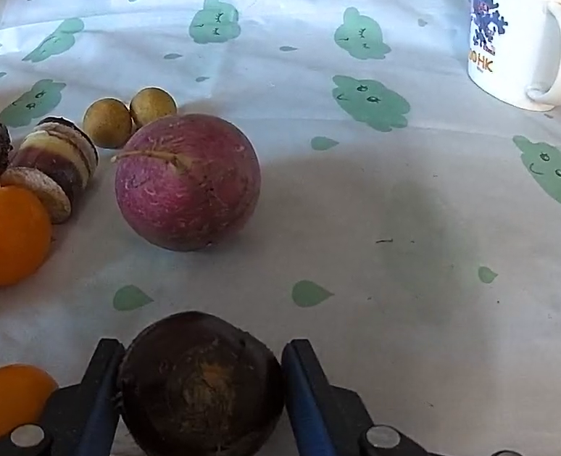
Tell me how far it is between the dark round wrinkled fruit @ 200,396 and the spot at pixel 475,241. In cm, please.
13.2 centimetres
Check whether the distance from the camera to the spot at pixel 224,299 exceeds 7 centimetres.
Yep
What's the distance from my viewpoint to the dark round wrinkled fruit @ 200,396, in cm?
9.5 centimetres
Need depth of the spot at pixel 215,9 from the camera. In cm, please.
35.1 centimetres
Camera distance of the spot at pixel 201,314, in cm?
11.4 centimetres
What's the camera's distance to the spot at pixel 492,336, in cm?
14.2 centimetres
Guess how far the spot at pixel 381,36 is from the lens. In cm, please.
33.6 centimetres
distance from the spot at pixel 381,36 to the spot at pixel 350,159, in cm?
18.3 centimetres
